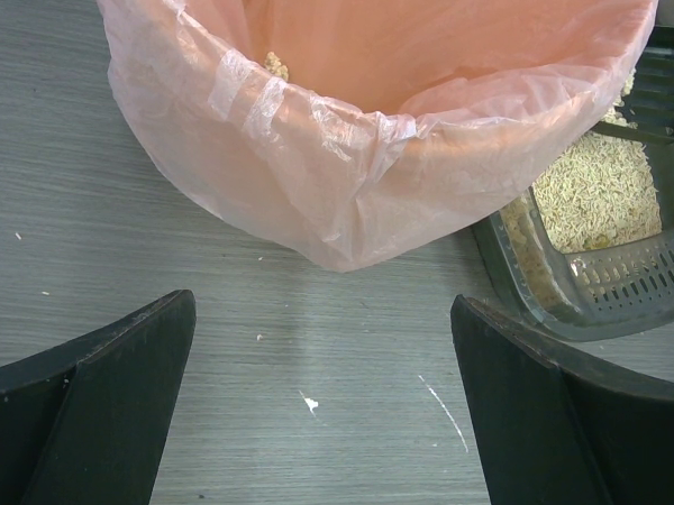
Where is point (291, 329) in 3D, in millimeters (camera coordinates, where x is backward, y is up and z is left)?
(-364, -64, 38)

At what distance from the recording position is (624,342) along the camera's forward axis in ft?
1.40

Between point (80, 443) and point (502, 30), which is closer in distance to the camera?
point (80, 443)

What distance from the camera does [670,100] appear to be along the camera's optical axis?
45.2 cm

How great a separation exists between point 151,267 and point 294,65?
20.0 cm

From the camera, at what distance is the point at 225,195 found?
0.753ft

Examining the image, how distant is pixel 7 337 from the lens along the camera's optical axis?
1.043 ft

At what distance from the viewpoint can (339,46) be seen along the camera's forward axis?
1.111 ft

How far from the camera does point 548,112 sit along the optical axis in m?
0.15

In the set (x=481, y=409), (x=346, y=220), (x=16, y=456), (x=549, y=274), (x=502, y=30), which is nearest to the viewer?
(x=16, y=456)

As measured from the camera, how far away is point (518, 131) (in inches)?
5.97

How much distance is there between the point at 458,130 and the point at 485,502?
350mm

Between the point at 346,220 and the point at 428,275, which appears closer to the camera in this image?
the point at 346,220

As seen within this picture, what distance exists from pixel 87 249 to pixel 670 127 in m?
0.56

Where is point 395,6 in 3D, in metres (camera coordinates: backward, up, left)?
(-0.303, 0.171, -0.041)

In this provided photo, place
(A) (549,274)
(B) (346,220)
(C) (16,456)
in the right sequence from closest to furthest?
(C) (16,456) → (B) (346,220) → (A) (549,274)

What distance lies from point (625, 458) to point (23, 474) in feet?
0.30

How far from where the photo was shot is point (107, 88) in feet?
1.21

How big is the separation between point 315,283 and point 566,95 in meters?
0.25

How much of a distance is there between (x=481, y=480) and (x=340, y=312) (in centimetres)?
18.8

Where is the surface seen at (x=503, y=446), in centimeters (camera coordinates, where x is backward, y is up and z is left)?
(-10.6, -4.7, -4.0)

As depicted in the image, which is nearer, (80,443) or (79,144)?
(80,443)

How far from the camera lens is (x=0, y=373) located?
7.5 centimetres
